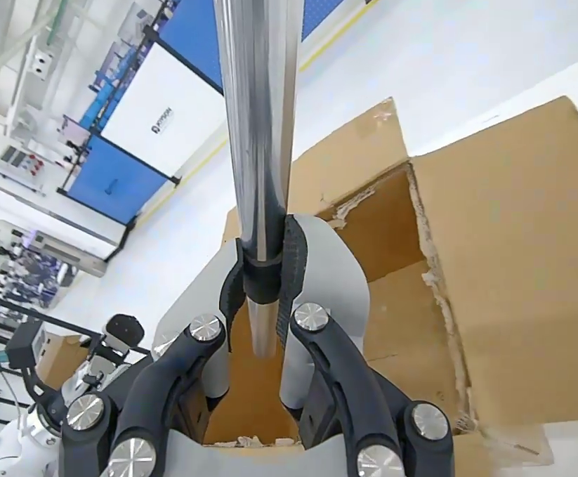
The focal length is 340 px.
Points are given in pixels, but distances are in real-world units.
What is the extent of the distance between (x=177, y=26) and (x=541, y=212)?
3.248m

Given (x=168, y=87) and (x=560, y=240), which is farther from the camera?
(x=168, y=87)

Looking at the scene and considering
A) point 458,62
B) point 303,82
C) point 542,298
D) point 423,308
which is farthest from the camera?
point 303,82

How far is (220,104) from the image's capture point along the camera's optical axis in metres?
3.275

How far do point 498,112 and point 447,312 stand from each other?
1.212 ft

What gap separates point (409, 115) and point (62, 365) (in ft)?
5.968

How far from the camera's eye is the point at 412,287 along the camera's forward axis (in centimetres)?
43.9

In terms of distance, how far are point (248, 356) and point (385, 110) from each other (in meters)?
0.350

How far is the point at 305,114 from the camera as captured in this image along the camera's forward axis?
238.1 centimetres

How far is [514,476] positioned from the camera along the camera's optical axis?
0.927 ft

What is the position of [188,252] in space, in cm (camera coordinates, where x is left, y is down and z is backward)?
(89.9, 12.2, -285.5)

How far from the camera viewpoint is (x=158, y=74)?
3.039m

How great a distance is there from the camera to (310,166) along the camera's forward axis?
17.56 inches

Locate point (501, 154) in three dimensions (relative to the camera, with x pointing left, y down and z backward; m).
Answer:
(-0.167, -0.066, -0.265)

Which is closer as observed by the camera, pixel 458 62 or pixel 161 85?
pixel 458 62

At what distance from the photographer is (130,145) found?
3.680 metres

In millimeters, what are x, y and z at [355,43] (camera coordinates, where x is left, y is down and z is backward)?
(-447, -1370, -2314)

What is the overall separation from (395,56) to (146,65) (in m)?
2.293

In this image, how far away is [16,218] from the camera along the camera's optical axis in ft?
11.789

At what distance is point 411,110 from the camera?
5.222ft

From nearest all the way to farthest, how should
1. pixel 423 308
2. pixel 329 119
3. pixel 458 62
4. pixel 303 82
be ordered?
1. pixel 423 308
2. pixel 458 62
3. pixel 329 119
4. pixel 303 82

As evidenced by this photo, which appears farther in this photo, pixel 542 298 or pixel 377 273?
pixel 377 273

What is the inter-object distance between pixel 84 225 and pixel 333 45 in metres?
3.470
